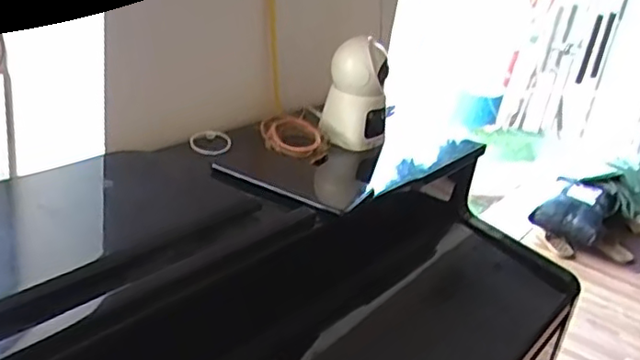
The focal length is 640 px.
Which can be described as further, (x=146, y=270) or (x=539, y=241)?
(x=539, y=241)

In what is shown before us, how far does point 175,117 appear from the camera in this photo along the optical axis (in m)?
0.875

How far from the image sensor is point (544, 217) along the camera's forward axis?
237.0 cm

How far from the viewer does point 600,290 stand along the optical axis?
2138 mm

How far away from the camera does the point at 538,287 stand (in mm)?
816

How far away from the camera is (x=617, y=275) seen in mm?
2237

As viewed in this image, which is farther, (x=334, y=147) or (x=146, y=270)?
(x=334, y=147)

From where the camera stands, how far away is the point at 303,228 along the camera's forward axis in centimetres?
61.1

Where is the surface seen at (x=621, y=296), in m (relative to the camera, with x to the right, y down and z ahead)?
(0.987, 0.381, 2.110)

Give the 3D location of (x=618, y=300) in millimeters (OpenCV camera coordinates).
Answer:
(967, 392, 2086)

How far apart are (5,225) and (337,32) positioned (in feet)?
1.663

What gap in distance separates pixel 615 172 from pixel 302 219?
2.236 metres

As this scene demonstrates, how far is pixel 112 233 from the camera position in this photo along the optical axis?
703 millimetres

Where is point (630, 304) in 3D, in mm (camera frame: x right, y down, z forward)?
(997, 400, 2068)

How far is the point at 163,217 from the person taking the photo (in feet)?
2.152

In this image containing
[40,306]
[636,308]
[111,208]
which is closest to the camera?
[40,306]

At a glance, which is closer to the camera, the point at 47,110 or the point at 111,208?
the point at 111,208

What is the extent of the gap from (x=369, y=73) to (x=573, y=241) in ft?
6.024

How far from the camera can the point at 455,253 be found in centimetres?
90.6

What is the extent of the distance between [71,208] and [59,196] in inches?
0.84

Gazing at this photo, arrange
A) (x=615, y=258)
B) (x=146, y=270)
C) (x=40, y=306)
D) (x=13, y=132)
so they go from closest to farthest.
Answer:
(x=40, y=306) → (x=146, y=270) → (x=13, y=132) → (x=615, y=258)

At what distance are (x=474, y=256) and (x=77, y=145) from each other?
1.791 feet

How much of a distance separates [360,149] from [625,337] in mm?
1537
